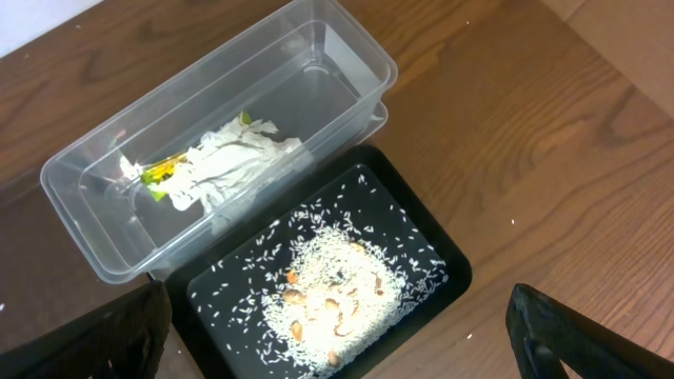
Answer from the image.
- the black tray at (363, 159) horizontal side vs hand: Right.
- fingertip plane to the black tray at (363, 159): 0.31 m.
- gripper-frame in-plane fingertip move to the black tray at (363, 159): Right: 0.03 m; down: 0.07 m.
